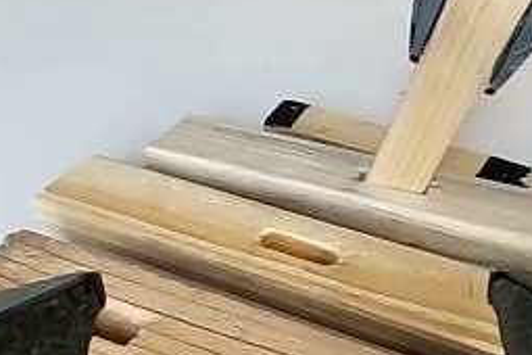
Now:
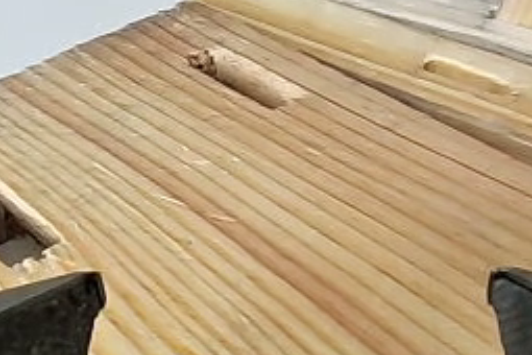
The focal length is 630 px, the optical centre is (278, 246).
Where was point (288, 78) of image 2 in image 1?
[135, 303]
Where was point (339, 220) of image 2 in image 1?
out of view
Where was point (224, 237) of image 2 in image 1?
out of view
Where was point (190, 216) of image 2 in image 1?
out of view
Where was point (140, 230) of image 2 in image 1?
out of view
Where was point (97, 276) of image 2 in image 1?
on the gripper
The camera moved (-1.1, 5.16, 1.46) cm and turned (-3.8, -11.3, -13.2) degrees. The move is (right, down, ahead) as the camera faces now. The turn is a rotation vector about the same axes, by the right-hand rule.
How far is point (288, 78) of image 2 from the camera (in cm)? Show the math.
Match in image 1: (135, 303)
Lens distortion: small
With the camera's turn undone = (135, 303) rotated by (3.8, 11.3, 13.2) degrees = (257, 241)
Parallax in y = 241 − 78 = 163 px
Pixels from centre = 241 − 246 = -5 px
Depth = (focal length × move down − pixels from centre × move ahead) ÷ parallax = (630 × 5.16 − (-5) × 1.46) ÷ 163 = (3250.8 − (-7.3)) ÷ 163 = 3258.1 ÷ 163 = 20.0 cm
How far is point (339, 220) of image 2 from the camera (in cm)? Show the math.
Match in image 1: out of view, so can't triangulate
Depth by eye ≈ 15.9 cm
